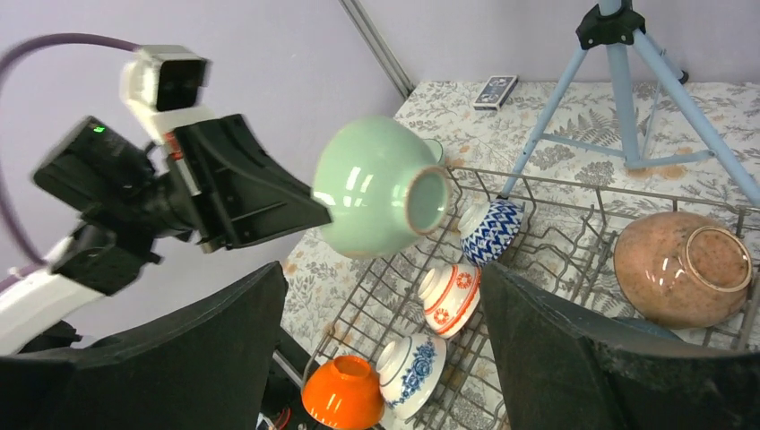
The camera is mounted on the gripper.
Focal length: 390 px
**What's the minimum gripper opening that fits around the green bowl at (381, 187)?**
9.4 cm.

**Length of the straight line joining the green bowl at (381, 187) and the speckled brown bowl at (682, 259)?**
31.6 cm.

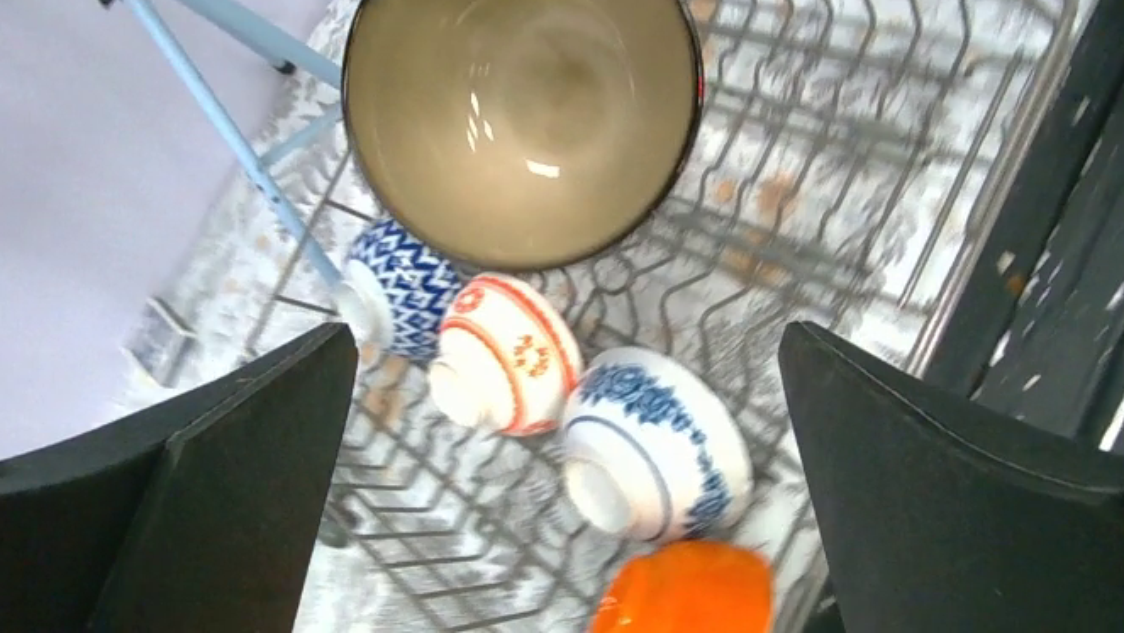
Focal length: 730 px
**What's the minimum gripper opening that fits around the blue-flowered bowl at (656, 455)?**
9.4 cm.

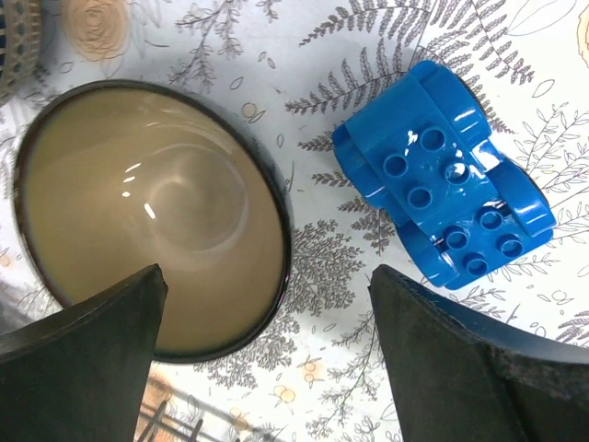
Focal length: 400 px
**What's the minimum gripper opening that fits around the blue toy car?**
5.0 cm.

